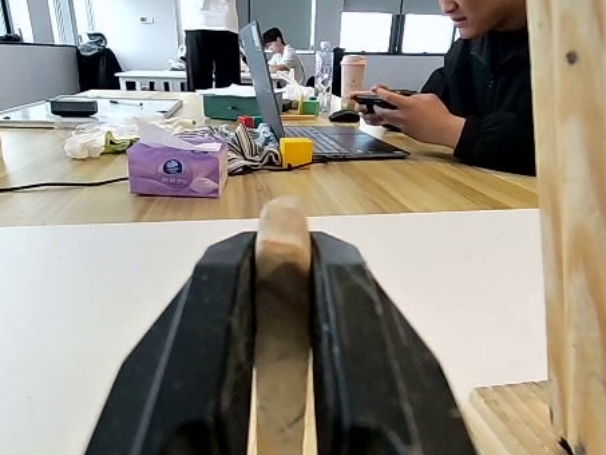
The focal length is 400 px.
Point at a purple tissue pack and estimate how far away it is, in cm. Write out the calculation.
Location: (161, 169)
Edge pixels: (129, 167), (226, 167)
Apparent size = 226 − 129 = 97 px
Physical size ≈ 10.8 cm
Depth = focal length × physical size ÷ apparent size = 400 × 10.8 ÷ 97 = 44.5 cm
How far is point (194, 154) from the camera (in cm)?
45.2
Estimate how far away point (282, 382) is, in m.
0.093
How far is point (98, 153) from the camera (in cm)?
58.6
